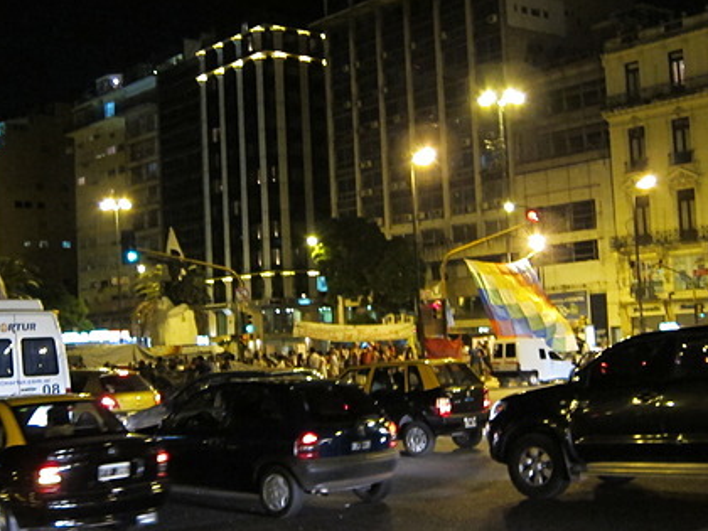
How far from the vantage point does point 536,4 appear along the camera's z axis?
216 feet

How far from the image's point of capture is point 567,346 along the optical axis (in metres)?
36.6

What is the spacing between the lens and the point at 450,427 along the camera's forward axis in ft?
60.1

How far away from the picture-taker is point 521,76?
207ft

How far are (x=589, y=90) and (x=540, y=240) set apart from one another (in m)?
23.9

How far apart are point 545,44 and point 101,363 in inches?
1512

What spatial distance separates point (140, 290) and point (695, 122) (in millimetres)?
42290

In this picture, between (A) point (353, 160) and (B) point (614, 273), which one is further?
(A) point (353, 160)

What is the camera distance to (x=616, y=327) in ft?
187

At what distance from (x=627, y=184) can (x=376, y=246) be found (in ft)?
53.9

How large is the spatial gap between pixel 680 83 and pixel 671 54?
168 cm

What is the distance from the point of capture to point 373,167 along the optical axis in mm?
72549

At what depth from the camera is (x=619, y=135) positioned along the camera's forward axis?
5702 cm

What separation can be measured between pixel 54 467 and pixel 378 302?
184 ft

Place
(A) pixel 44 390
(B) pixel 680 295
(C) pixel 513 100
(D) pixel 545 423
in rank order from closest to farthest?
(D) pixel 545 423, (A) pixel 44 390, (C) pixel 513 100, (B) pixel 680 295

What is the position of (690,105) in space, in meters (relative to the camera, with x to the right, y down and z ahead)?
(17.30, -8.25, 54.36)

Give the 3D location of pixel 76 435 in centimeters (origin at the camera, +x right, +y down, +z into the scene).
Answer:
(-283, 173, 1065)

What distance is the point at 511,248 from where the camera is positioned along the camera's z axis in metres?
62.3

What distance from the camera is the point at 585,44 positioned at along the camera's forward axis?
63.6 m

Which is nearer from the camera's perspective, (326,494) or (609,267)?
(326,494)

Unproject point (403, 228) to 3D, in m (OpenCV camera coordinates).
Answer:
(3.32, -2.49, 70.38)

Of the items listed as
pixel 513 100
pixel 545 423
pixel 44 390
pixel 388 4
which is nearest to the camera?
pixel 545 423

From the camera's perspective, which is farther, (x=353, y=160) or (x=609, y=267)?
(x=353, y=160)
